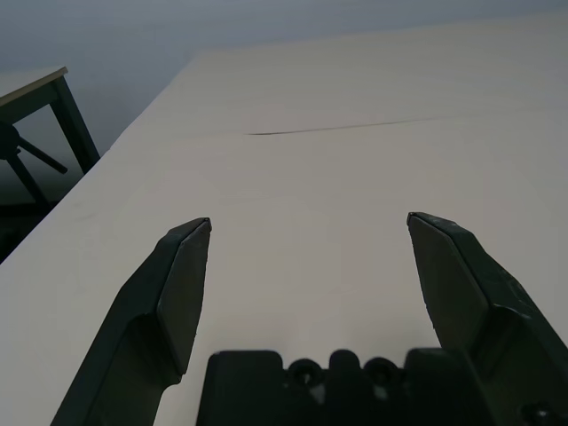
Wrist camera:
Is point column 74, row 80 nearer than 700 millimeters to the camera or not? No.
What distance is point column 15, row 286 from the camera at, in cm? 24.5 centimeters.
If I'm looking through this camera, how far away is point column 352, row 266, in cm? 23.1 centimeters.
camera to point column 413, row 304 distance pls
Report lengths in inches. 7.9 inches.
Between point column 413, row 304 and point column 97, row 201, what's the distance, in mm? 294 millimeters.
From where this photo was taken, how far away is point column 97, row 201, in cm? 33.4 centimeters.
